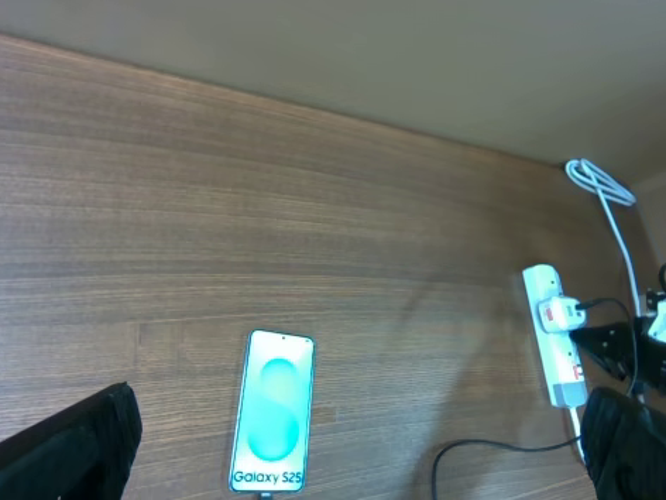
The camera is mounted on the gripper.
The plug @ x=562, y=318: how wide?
5.3 cm
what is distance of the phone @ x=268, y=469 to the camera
41.6 cm
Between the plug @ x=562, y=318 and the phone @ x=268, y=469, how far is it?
42.9 cm
